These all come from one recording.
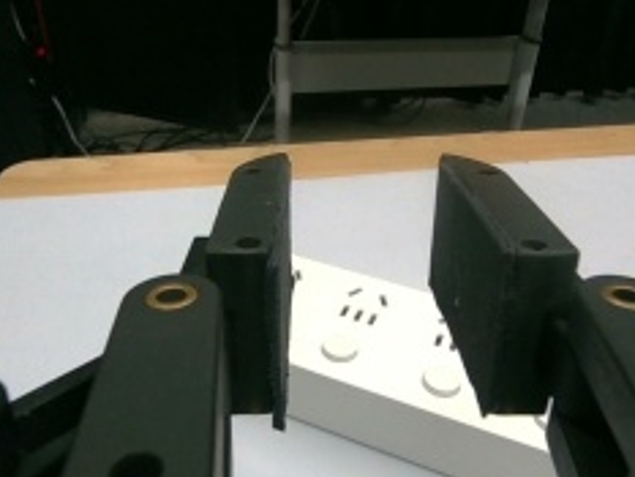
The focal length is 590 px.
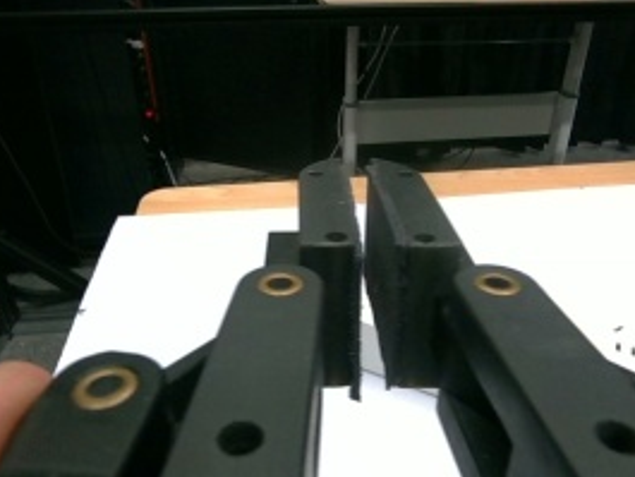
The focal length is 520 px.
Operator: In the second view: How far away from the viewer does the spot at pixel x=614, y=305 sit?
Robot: Roughly 32 centimeters.
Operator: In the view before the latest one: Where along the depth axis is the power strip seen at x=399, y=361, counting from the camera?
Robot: Roughly 24 centimeters.
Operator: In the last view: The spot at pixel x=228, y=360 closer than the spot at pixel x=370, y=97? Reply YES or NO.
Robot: YES.
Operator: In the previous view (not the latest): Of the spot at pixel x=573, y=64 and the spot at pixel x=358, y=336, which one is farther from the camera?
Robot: The spot at pixel x=573, y=64.
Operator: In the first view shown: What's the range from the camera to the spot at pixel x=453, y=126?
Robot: Roughly 225 centimeters.
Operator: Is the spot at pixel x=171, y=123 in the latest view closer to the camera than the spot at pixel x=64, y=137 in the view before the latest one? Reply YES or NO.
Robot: NO.
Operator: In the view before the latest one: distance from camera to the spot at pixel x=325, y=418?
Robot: Roughly 24 centimeters.
